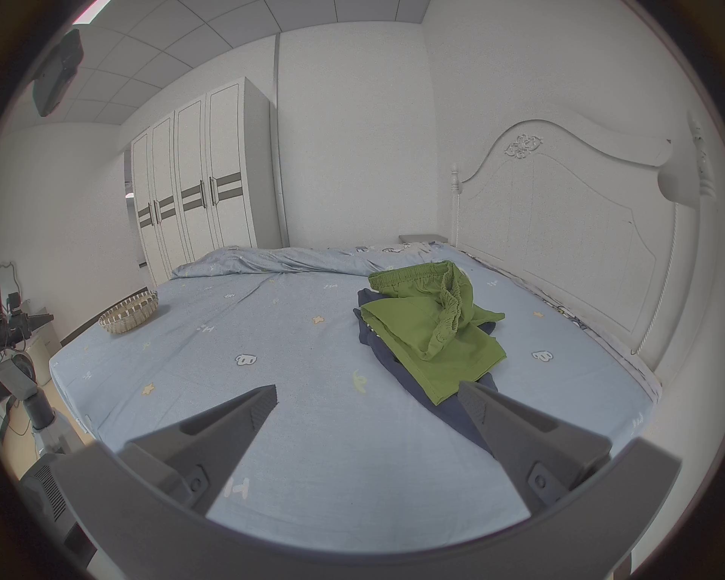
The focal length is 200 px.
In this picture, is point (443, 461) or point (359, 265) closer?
point (443, 461)

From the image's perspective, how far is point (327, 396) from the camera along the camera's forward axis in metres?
0.280

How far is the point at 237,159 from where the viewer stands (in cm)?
116.7

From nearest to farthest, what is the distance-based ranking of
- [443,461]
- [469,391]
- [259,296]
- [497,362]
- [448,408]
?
[469,391] < [443,461] < [448,408] < [497,362] < [259,296]

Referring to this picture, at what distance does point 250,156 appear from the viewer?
4.043 ft

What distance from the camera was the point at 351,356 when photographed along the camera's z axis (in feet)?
1.198

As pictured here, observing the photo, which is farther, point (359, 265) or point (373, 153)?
point (373, 153)

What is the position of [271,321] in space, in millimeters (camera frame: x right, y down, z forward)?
(-245, 82, 499)

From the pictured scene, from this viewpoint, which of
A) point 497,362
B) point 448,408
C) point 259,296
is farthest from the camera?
point 259,296

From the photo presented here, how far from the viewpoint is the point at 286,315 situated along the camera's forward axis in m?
0.527

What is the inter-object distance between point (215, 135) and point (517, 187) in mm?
2042

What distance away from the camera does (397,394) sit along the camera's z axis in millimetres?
278

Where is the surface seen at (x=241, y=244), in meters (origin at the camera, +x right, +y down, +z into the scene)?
(-0.984, -0.382, 1.425)

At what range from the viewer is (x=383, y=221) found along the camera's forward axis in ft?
6.009

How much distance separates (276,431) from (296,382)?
9.3 centimetres

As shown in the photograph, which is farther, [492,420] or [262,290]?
[262,290]

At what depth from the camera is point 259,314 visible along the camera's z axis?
1.757ft

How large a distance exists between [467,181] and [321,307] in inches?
45.05

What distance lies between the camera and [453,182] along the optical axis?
3.920ft

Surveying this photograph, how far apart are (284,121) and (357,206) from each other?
45.00 inches

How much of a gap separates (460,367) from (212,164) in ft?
6.507

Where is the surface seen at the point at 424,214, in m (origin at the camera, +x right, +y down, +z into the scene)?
(0.614, -0.747, 1.791)

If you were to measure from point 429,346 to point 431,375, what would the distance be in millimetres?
45
